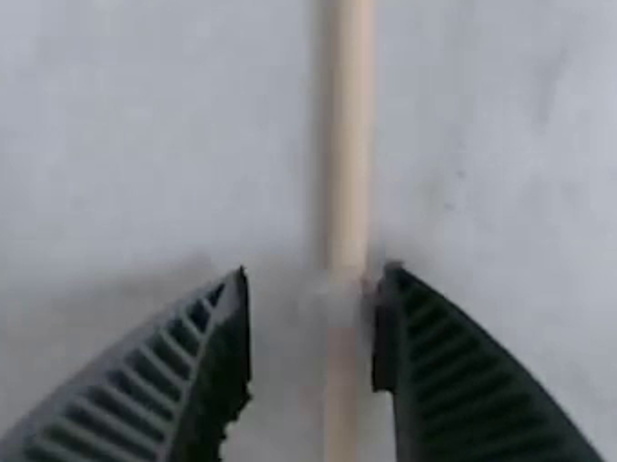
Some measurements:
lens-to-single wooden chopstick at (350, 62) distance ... 5.4 inches.
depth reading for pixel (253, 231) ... 5.6 inches.
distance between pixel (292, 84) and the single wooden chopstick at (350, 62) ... 0.4 inches.
